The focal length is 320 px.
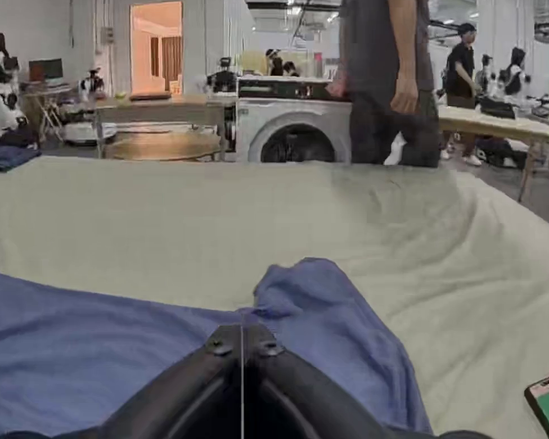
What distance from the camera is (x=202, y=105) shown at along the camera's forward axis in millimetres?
1422

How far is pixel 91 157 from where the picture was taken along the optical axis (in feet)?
10.097

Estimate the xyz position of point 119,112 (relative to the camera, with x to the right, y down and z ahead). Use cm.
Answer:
(-78.7, -54.1, 143.4)

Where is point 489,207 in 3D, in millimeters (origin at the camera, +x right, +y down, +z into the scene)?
(605, -19, 774)

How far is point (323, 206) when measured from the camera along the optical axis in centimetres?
73.5

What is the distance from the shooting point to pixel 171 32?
18.213 feet

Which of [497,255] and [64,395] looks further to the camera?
[497,255]

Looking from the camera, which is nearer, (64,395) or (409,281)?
(64,395)

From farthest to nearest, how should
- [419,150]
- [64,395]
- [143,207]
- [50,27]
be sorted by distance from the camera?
[50,27] > [419,150] > [143,207] > [64,395]

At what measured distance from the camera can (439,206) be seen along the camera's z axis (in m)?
0.768

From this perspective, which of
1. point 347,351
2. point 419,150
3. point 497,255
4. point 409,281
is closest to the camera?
point 347,351

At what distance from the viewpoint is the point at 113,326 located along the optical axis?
0.337 meters

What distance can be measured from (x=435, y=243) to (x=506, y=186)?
311.5cm

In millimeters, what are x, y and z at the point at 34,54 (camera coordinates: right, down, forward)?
(-4066, -2758, 3874)

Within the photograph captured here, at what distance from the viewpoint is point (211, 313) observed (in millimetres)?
389

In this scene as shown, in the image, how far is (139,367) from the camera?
0.292 meters

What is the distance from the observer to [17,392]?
229mm

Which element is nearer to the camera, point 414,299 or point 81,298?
point 81,298

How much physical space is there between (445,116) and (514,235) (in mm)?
931

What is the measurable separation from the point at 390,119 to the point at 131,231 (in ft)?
3.276

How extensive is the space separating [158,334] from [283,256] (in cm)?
26.0

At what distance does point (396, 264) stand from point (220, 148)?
141.2 centimetres

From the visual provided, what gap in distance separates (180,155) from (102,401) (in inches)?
59.46
